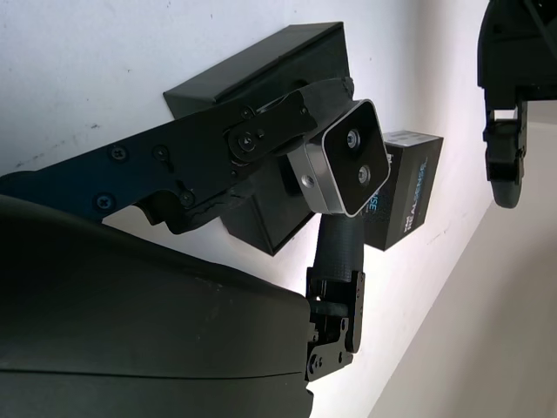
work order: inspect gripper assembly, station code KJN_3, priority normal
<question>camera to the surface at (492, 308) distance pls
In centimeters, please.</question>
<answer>90.8 centimetres</answer>
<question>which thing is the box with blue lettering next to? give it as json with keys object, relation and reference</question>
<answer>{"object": "box with blue lettering", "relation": "next to", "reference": "silver device with a black face"}</answer>
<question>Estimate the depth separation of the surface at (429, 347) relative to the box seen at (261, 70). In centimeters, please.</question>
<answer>72.2 centimetres</answer>
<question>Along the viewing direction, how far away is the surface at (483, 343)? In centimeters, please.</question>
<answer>86.3 centimetres</answer>
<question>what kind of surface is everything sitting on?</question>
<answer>it's a plain, whitish flat surface with a few faint marks.</answer>
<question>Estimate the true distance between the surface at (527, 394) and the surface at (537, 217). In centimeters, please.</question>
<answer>51.1 centimetres</answer>
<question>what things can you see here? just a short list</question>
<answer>black robot gripper parts, a small silver and black camera-like device, dark boxes</answer>
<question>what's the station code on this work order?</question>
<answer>KJN_3</answer>
